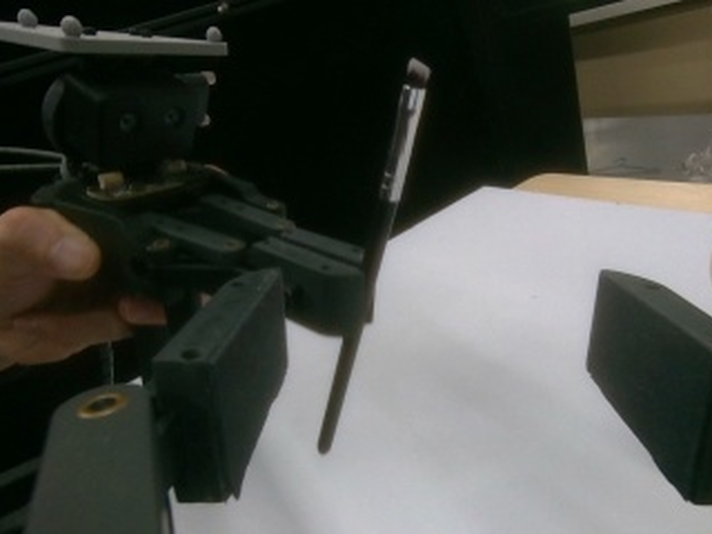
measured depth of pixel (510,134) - 1436 mm
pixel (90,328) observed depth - 220 mm
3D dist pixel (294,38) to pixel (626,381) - 1273 mm
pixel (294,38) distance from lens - 1203 mm
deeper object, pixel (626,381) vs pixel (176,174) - Pixel (176,174)
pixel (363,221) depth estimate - 1387 mm
